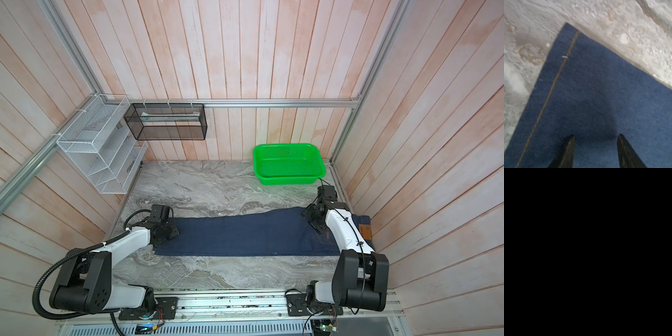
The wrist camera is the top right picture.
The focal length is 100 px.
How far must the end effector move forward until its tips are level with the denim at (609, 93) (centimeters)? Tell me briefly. To be level with the denim at (609, 93), the gripper must still advance 2.6 cm.
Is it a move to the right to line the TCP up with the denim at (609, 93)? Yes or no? Yes
